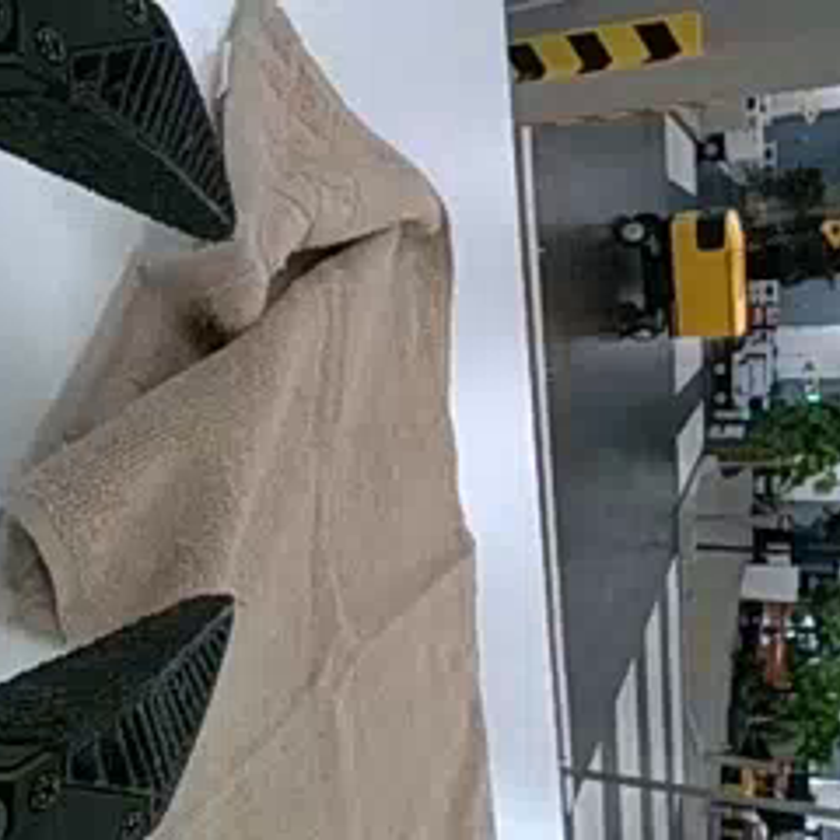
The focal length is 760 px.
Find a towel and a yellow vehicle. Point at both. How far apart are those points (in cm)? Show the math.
Towel: pixel (243, 474), depth ~ 30.1 cm
Yellow vehicle: pixel (691, 246), depth ~ 449.0 cm
Offset across the image ~ 149.0 cm
Depth offset = 449.0 - 30.1 = 418.9 cm
Total distance = sqrt(offset across the image**2 + depth offset**2) = sqrt(149.0**2 + 418.9**2) = 444.6 cm
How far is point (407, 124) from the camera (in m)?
0.47
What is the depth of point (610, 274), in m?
4.52
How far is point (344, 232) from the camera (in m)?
0.35
